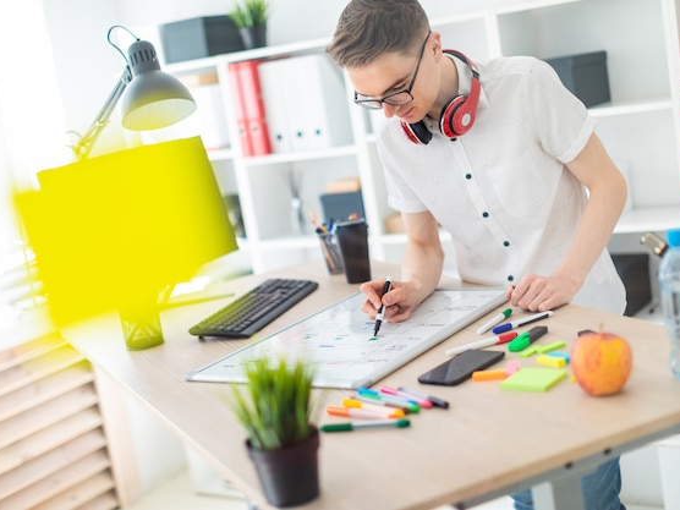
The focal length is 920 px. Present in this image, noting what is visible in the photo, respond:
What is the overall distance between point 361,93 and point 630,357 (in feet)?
2.68

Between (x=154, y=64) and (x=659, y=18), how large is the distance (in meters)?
1.72

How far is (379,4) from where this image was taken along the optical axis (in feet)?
5.92

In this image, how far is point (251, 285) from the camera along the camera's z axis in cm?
254

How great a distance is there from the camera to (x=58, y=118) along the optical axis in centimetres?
380

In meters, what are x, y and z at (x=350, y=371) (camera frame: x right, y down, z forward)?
(0.02, 0.21, 1.64)

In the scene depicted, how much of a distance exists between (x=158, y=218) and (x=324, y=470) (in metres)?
1.33

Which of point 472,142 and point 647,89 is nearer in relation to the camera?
point 472,142

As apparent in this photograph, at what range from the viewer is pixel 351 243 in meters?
2.29

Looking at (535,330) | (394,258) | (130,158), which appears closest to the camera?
(535,330)

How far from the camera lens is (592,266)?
1.94 meters

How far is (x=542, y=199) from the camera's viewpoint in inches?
80.8

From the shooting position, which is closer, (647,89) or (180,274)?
(180,274)

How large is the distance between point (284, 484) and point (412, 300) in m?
0.84

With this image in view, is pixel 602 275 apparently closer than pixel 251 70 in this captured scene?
Yes

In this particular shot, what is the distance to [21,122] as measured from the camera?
12.6ft

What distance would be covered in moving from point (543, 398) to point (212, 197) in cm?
136

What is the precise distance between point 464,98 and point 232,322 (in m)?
0.72

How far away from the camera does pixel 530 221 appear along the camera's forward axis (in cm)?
207

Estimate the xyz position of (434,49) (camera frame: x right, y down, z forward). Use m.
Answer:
(0.20, -0.42, 1.91)

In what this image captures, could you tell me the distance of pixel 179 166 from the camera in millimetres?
2483

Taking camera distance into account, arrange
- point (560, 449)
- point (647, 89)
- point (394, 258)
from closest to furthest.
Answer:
1. point (560, 449)
2. point (647, 89)
3. point (394, 258)

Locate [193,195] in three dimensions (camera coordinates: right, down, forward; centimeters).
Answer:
(-39, -16, 249)
